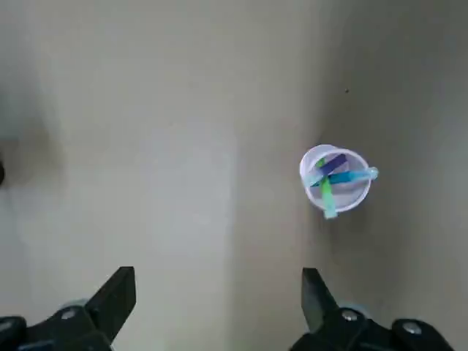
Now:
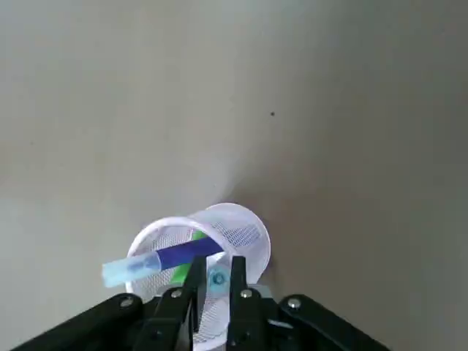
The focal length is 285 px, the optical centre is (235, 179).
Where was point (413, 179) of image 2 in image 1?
[422, 120]
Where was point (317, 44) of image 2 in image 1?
[373, 51]
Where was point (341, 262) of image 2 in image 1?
[387, 167]
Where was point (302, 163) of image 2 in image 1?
[366, 117]
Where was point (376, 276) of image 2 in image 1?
[405, 171]
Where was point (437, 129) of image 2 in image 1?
[433, 93]
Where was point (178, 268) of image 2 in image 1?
[323, 178]
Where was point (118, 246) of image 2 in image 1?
[250, 182]
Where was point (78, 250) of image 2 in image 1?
[218, 190]
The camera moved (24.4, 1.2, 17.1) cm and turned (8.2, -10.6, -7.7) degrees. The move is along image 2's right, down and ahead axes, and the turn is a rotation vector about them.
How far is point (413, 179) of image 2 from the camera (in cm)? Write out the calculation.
Same point in image 1: (422, 120)
Lens distortion: small
With the camera's turn undone = (422, 120) rotated by (-8.2, 10.6, 7.7) degrees = (510, 189)
Shift in x = 510 - 413 = 97 px
Pixels from centre = 510 - 235 = 275 px
Depth = (focal length × move right - pixels from centre × move ahead) / shift = (285 × 24.4 - 275 × 17.1) / 97 = (6954 - 4702.5) / 97 = 2251.5 / 97 = 23.2 cm
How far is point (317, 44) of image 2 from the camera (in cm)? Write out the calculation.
Same point in image 1: (373, 51)
Lens distortion: small
With the camera's turn undone = (373, 51) rotated by (-8.2, 10.6, 7.7) degrees = (451, 109)
Shift in x = 451 - 317 = 134 px
Pixels from centre = 451 - 235 = 216 px
Depth = (focal length × move right - pixels from centre × move ahead) / shift = (285 × 24.4 - 216 × 17.1) / 134 = (6954 - 3693.6) / 134 = 3260.4 / 134 = 24.3 cm
